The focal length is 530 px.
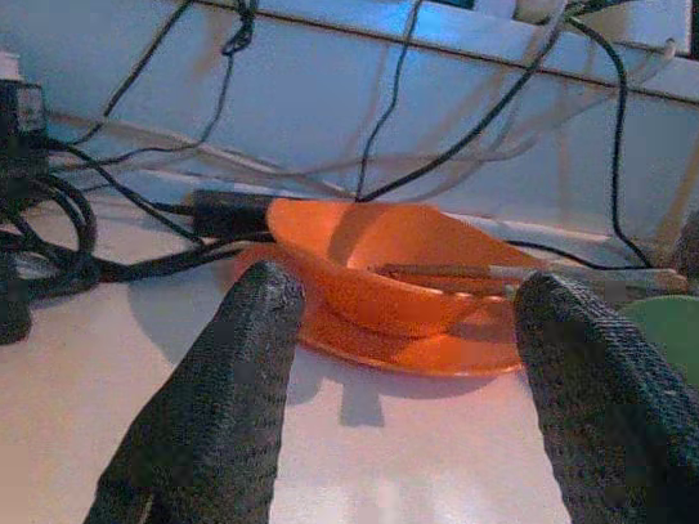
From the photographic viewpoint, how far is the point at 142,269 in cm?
37.2

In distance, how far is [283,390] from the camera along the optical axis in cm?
9.0

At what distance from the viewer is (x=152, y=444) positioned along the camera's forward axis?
6.1 cm

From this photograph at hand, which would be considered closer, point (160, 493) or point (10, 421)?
point (160, 493)

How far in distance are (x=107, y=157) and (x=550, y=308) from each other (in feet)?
1.648

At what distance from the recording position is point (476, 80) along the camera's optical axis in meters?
0.505

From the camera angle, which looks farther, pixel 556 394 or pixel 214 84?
pixel 214 84

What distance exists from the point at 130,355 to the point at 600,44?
0.485 metres

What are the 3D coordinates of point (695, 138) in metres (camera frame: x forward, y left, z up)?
(0.561, -0.385, 0.137)

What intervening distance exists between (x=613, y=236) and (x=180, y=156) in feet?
1.611

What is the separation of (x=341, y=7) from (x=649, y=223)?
1.397 feet

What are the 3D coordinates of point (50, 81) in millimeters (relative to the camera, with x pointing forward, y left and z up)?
(477, 274, 166)

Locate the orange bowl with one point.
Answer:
(389, 273)

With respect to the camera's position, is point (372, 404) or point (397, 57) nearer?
point (372, 404)

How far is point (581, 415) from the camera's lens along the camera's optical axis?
75 millimetres

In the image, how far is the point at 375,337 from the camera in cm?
33.0

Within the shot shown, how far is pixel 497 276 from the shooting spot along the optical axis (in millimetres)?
331

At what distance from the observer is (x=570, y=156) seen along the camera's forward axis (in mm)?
554
